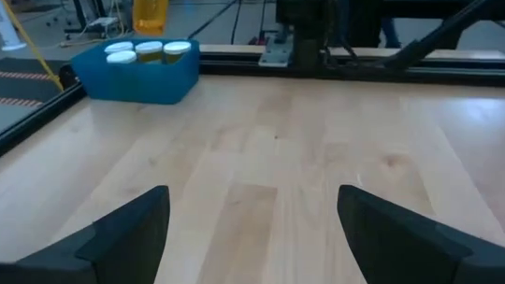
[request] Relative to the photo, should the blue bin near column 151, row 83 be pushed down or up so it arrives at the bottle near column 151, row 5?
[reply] up
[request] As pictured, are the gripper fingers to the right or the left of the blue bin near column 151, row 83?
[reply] right
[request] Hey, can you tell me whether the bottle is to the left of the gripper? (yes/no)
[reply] yes
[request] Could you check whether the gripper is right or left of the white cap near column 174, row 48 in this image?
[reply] right
